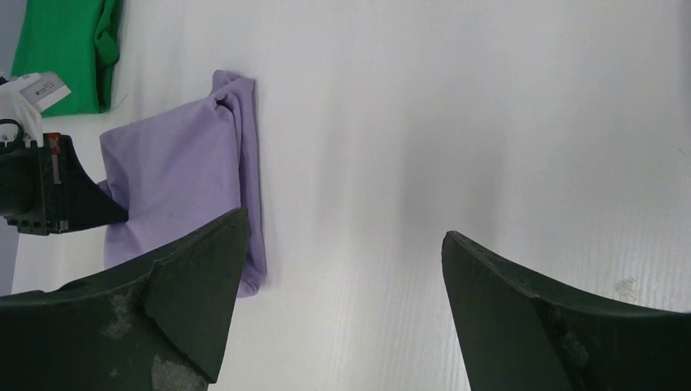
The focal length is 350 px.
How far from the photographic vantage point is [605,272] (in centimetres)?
22.9

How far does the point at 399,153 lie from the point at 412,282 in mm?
107

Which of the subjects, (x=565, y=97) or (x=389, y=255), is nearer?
(x=565, y=97)

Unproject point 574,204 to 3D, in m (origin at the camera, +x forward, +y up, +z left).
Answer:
(0.239, -0.005, -0.155)

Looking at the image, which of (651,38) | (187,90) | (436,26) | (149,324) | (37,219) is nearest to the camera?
(149,324)

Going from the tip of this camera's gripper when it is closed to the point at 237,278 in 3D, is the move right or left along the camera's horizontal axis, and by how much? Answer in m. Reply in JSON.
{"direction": "left", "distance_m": 0.040}

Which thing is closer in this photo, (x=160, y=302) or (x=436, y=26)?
(x=160, y=302)

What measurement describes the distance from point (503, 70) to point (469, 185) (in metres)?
0.091

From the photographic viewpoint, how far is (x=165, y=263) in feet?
0.301

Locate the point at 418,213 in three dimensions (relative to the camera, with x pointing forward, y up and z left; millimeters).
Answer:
(287, -14, -58)

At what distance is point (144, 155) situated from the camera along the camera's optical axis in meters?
0.427

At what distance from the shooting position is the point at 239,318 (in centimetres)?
36.2

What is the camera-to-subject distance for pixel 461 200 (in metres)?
0.273

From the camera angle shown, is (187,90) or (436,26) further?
(187,90)

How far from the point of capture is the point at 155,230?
419mm

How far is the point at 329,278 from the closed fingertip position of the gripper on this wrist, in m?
0.179

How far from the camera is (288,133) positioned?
0.353m

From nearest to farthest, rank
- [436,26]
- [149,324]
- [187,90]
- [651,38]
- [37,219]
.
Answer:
[149,324] → [651,38] → [436,26] → [37,219] → [187,90]

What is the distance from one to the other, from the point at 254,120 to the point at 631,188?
32.9cm

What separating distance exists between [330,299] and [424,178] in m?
0.136

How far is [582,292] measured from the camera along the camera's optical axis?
8.4cm

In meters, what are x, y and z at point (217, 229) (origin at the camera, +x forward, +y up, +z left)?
(0.126, -0.012, 0.046)

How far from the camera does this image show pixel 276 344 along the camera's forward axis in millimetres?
339

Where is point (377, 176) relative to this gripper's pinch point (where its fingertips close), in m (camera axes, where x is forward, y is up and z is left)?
(0.157, 0.035, -0.029)

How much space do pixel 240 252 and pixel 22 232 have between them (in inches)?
13.71

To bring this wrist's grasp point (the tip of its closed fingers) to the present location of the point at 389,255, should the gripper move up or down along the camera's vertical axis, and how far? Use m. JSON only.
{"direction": "down", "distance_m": 0.032}

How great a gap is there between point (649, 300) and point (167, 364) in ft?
0.880
